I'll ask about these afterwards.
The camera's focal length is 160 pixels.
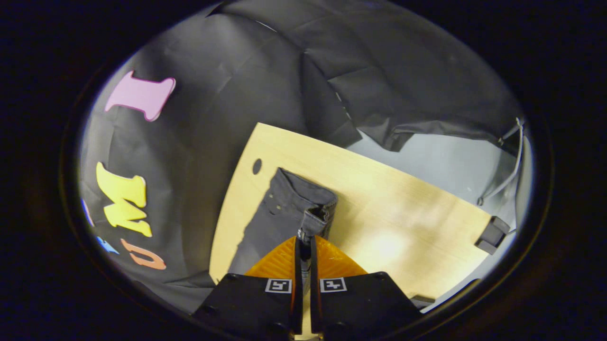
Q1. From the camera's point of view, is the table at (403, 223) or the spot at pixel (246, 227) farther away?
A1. Between the spot at pixel (246, 227) and the table at (403, 223), the more distant from the lens is the spot at pixel (246, 227).

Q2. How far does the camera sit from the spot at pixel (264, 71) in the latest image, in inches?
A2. The camera's distance to the spot at pixel (264, 71) in the latest image comes out to 15.8 inches.

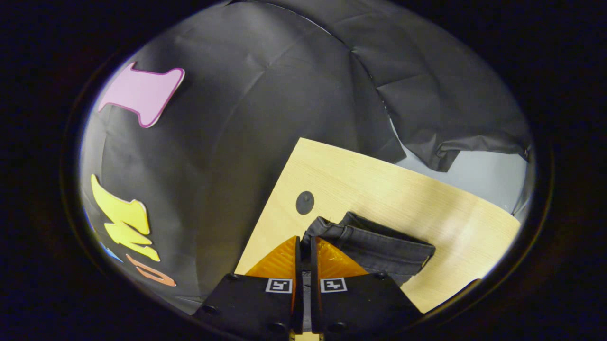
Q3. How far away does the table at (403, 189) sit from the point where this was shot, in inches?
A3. The z-distance from the camera to the table at (403, 189) is 6.8 inches.

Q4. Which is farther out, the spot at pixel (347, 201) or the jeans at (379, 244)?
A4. Of the spot at pixel (347, 201) and the jeans at (379, 244), the one with the larger depth is the spot at pixel (347, 201).

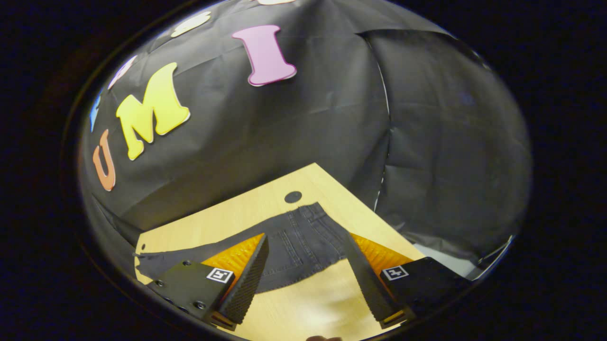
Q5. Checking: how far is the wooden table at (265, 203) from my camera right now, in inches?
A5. The camera's distance to the wooden table at (265, 203) comes out to 16.0 inches.

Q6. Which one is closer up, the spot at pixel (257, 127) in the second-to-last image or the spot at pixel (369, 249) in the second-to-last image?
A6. Of the spot at pixel (369, 249) in the second-to-last image and the spot at pixel (257, 127) in the second-to-last image, the one nearer the lens is the spot at pixel (369, 249) in the second-to-last image.

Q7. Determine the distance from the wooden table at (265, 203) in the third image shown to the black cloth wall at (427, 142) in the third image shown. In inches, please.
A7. A string stretched from the wooden table at (265, 203) in the third image shown to the black cloth wall at (427, 142) in the third image shown would measure 27.0 inches.

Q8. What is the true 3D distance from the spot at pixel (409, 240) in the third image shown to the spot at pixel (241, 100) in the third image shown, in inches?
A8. The distance of the spot at pixel (409, 240) in the third image shown from the spot at pixel (241, 100) in the third image shown is about 45.4 inches.

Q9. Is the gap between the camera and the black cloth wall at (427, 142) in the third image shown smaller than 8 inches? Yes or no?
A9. No

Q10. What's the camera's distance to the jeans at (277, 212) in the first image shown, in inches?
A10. Relative to the camera, the jeans at (277, 212) in the first image shown sits at a depth of 12.2 inches.

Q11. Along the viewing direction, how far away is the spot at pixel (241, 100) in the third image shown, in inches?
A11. The range from the camera to the spot at pixel (241, 100) in the third image shown is 14.2 inches.

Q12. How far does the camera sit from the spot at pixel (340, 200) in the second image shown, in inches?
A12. The picture puts the spot at pixel (340, 200) in the second image shown at a depth of 9.6 inches.

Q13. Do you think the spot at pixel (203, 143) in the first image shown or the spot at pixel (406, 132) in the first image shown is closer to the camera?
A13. Of the spot at pixel (406, 132) in the first image shown and the spot at pixel (203, 143) in the first image shown, the one nearer the lens is the spot at pixel (203, 143) in the first image shown.

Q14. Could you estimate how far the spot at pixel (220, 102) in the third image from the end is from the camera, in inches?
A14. The camera is separated from the spot at pixel (220, 102) in the third image from the end by 15.2 inches.

